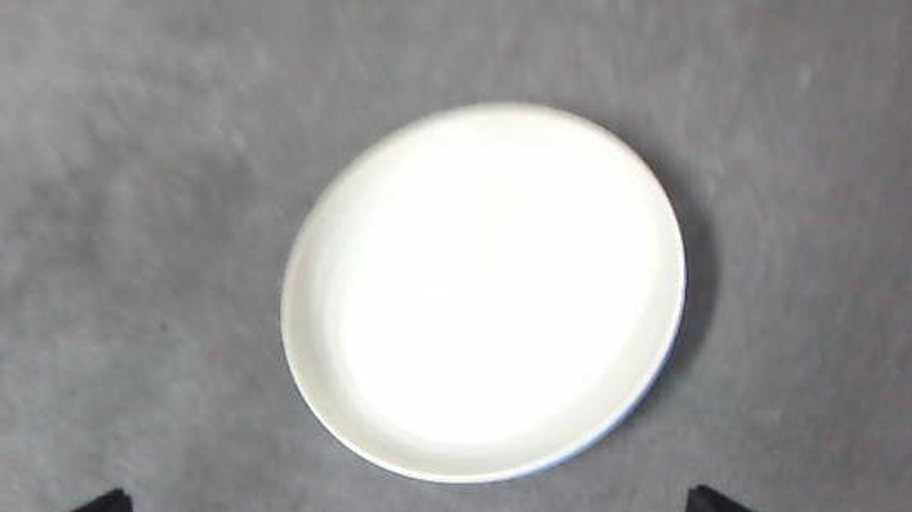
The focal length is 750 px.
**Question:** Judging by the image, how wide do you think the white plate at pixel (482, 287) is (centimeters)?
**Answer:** approximately 21.2 cm

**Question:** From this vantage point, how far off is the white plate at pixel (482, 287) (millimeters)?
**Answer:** approximately 400 mm

